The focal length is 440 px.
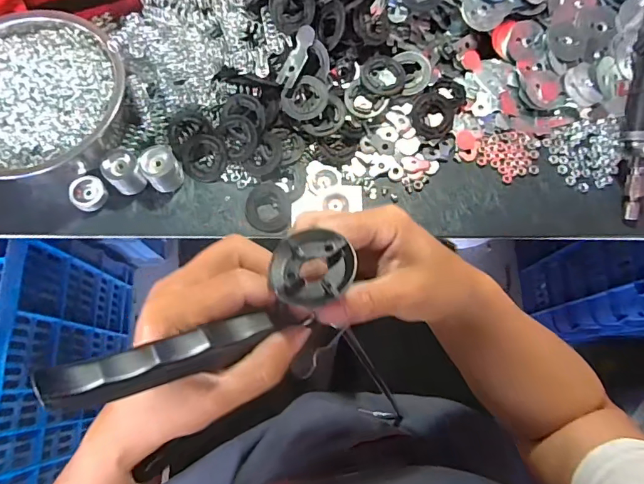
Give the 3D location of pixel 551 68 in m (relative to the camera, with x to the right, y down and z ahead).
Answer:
(0.256, -0.193, 0.491)

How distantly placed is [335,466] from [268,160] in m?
0.305

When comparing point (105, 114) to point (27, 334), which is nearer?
point (105, 114)

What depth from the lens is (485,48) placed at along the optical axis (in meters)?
0.510

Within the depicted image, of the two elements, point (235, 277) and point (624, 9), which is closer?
point (235, 277)

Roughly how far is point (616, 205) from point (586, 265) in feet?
1.152

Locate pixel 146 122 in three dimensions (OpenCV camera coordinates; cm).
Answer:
(-19.0, -12.9, 47.4)

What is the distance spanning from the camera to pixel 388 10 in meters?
0.471

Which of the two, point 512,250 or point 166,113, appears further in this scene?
point 512,250

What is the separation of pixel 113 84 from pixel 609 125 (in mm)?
531

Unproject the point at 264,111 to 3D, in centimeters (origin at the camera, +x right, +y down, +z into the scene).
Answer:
(-6.1, -13.8, 46.3)

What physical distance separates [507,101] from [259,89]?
281 mm

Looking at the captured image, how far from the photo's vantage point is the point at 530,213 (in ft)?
1.537

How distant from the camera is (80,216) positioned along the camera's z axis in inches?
18.06

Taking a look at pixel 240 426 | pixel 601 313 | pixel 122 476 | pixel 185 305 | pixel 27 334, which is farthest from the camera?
pixel 601 313

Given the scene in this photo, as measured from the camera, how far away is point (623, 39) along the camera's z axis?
0.504 m

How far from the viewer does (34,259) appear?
691 millimetres

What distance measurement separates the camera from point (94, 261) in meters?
0.881

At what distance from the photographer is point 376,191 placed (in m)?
0.473

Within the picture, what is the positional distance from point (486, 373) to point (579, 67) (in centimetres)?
36.2

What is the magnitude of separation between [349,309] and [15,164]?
0.363m

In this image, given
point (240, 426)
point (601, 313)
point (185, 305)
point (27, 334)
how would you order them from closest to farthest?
1. point (185, 305)
2. point (240, 426)
3. point (27, 334)
4. point (601, 313)

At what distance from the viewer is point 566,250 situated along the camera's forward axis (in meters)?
0.816
